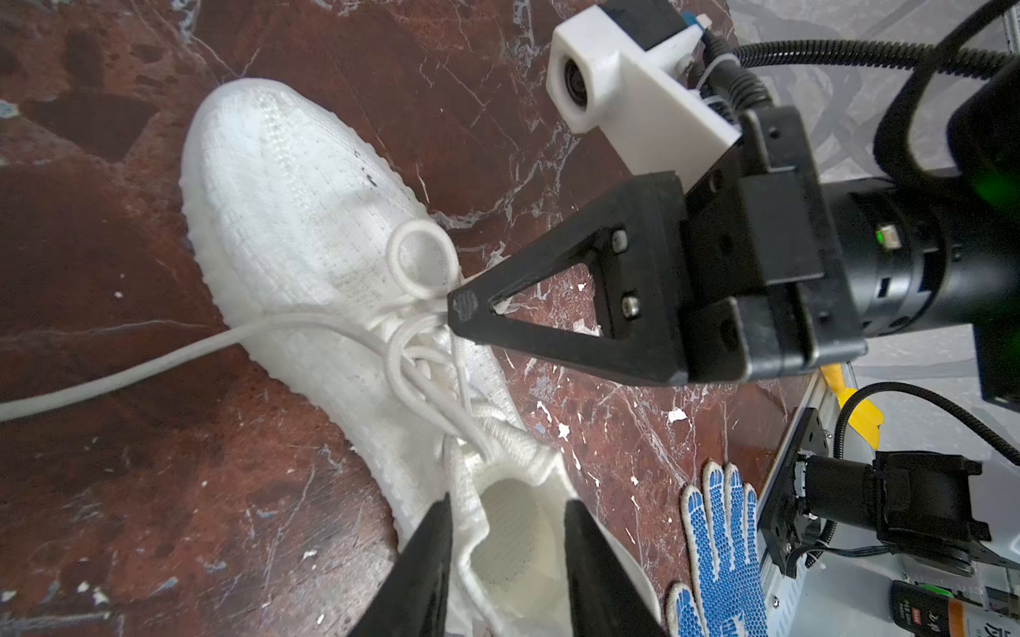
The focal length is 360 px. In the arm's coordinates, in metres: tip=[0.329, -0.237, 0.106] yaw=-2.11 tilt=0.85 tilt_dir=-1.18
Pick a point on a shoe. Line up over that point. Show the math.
Shoe: pixel (313, 233)
Spot straight below the gripper: (454, 496)
Offset right in the picture ≈ -0.043 m
Offset up in the picture ≈ 0.088 m
Picture right, in the arm's axes = (cos(yaw), sin(yaw)) = (cos(-2.11), sin(-2.11)) = (-0.513, -0.858)
Picture up, in the arm's axes = (-sin(yaw), cos(yaw)) = (0.858, -0.513)
Move = offset right × picture right + offset up × picture up = -0.043 × (-0.513, -0.858) + 0.088 × (0.858, -0.513) = (0.098, -0.008) m
Goal = tip + move = (0.329, -0.237) + (0.098, -0.008) = (0.427, -0.245) m
Distance to move = √(0.098² + (-0.008)²) = 0.098 m
Lined up before moving (within 0.02 m)? 0.098 ≥ 0.02, so no
